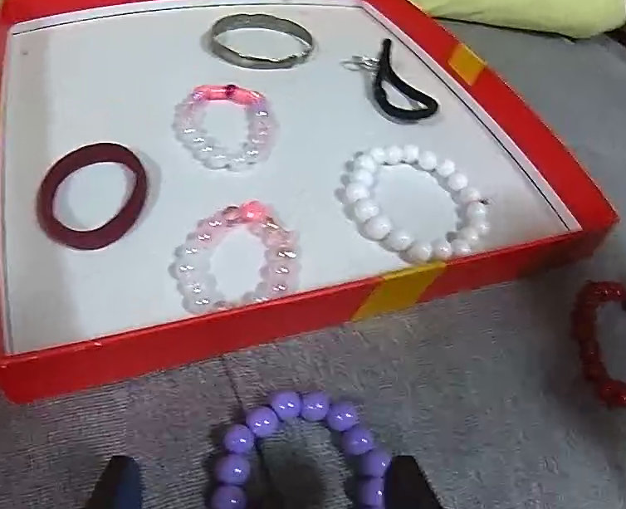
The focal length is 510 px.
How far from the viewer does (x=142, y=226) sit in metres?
0.186

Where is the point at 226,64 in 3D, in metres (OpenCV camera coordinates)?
(-0.045, -0.107, 0.267)

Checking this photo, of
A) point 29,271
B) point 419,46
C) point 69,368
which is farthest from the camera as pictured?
point 419,46

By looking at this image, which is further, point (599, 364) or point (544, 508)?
point (599, 364)

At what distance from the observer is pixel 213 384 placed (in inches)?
6.11

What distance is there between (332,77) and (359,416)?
0.193 m

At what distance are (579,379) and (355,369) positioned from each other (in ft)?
0.324

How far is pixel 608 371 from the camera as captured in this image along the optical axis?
7.52 inches

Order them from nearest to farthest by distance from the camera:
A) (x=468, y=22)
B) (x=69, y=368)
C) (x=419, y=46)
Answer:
(x=69, y=368), (x=419, y=46), (x=468, y=22)

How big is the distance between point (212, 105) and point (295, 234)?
89 millimetres

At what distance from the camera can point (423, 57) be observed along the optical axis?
12.47 inches

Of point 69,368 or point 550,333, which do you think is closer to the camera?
point 69,368

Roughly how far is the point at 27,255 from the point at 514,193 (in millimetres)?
224

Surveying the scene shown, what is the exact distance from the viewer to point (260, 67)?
267 millimetres

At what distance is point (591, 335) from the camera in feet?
0.649

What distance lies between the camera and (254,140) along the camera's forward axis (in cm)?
22.3

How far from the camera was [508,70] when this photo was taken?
1.203 ft

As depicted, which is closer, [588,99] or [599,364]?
[599,364]

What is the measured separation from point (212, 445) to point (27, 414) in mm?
60

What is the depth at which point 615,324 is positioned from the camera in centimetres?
20.9

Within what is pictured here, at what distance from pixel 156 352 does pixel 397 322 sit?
8.7 centimetres

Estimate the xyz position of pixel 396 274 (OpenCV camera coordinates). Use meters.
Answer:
(0.027, 0.006, 0.162)

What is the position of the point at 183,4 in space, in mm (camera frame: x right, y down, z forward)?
(-82, -174, 310)
